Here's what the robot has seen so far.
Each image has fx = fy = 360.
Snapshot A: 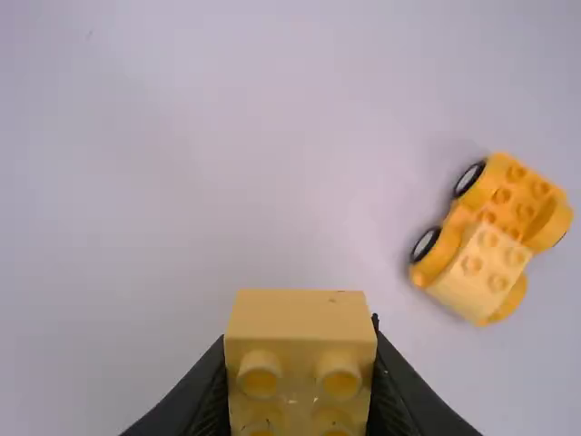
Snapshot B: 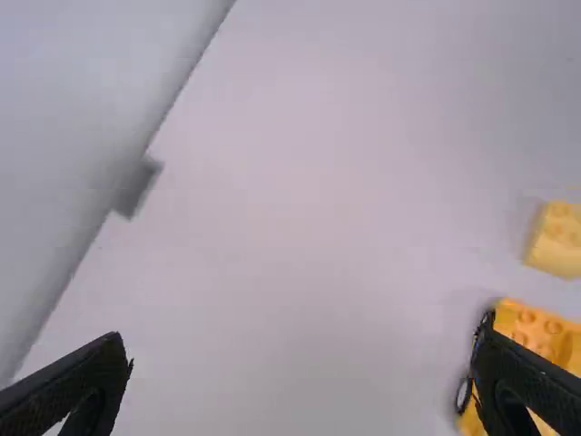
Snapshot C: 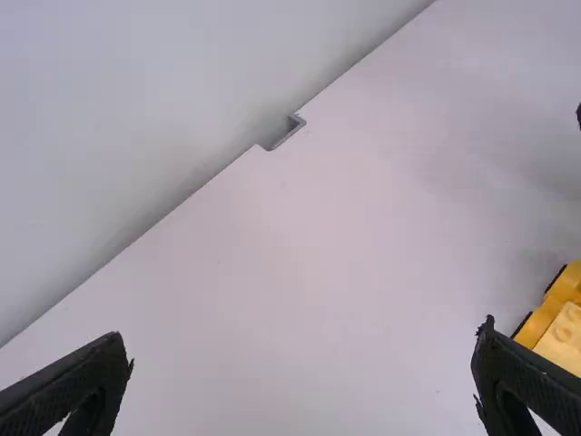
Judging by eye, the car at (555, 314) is 24.1 cm from the camera.
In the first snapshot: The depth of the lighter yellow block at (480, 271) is 18.6 cm.
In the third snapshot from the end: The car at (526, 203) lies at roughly 20.5 cm from the camera.
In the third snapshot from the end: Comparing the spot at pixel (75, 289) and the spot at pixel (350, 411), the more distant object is the spot at pixel (75, 289).
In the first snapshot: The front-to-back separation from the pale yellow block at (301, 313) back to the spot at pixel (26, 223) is 15.3 cm.
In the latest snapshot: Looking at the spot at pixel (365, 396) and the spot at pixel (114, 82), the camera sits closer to the spot at pixel (365, 396).
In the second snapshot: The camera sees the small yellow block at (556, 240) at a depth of 24.5 cm.
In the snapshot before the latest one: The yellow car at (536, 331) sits 23.0 cm from the camera.
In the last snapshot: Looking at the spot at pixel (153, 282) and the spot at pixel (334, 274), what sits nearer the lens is the spot at pixel (334, 274).
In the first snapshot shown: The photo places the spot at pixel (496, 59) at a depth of 23.6 cm.
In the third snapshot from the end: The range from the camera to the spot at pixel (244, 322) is 8.2 cm.
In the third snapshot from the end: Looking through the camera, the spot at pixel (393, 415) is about 6.5 cm away.
